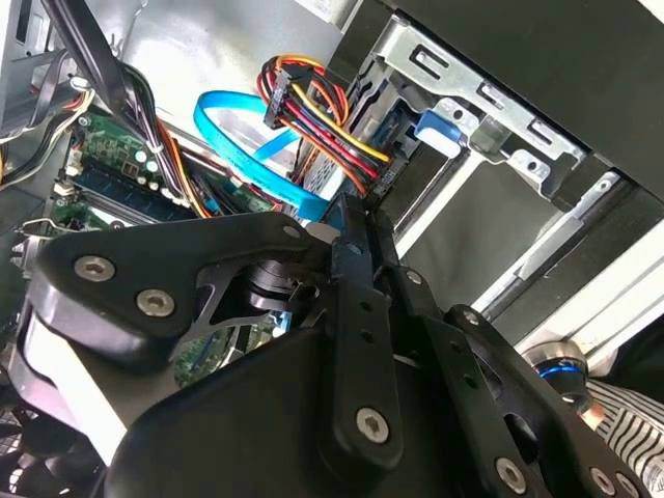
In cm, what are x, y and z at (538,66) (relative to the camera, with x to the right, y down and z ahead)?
(6.1, -5.3, 11.9)

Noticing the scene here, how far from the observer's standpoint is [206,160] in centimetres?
26.3

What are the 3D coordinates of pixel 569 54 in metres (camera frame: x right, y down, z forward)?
(0.069, -0.056, 0.117)

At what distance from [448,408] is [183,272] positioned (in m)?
0.057

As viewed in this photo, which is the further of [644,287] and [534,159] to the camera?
[644,287]

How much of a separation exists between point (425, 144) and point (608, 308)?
357 millimetres

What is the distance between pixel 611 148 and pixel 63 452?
39.2 centimetres

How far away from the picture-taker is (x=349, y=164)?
0.155m

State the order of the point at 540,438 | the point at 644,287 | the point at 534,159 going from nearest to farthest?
the point at 540,438 → the point at 534,159 → the point at 644,287

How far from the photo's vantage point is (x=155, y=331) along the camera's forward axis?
0.066 meters

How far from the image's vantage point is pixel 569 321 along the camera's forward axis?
16.10 inches

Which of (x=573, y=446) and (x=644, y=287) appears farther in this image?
(x=644, y=287)

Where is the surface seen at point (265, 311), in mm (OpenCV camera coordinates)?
(-17, 17, 108)

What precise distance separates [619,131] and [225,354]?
0.278 meters

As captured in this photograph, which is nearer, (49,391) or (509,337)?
(49,391)

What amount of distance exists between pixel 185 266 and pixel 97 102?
0.862ft

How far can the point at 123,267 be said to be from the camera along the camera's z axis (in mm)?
74

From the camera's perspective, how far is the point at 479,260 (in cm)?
21.7

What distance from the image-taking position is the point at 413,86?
14.9cm

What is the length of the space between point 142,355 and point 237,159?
95mm

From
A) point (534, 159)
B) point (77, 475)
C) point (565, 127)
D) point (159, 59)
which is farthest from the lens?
point (77, 475)

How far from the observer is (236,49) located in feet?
0.900

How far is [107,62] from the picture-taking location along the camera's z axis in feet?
0.558
